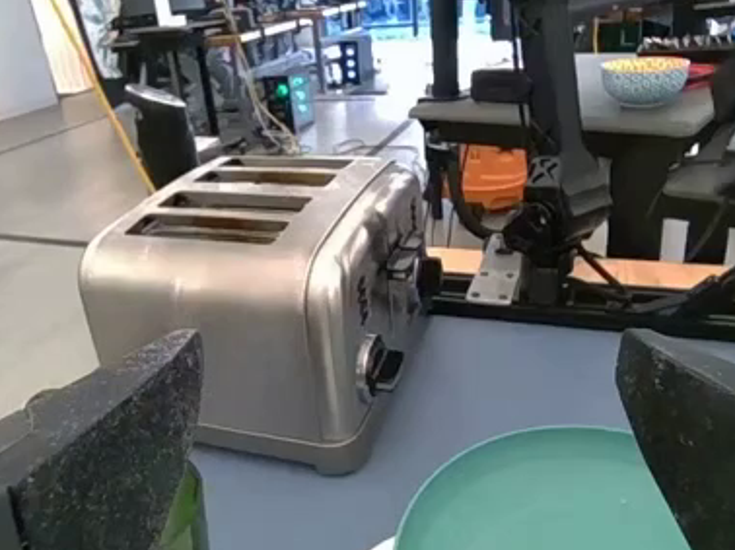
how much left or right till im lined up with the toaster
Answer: 8.1 cm left
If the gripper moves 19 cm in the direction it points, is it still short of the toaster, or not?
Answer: yep
